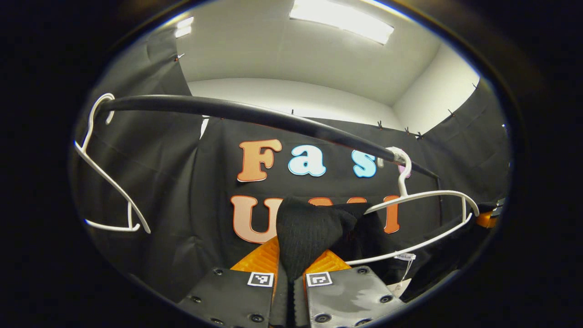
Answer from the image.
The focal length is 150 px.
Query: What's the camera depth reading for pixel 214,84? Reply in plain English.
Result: I'd estimate 1.663 m.
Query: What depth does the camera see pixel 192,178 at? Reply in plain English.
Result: Approximately 0.799 m.
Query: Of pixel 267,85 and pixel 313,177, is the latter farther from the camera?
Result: no
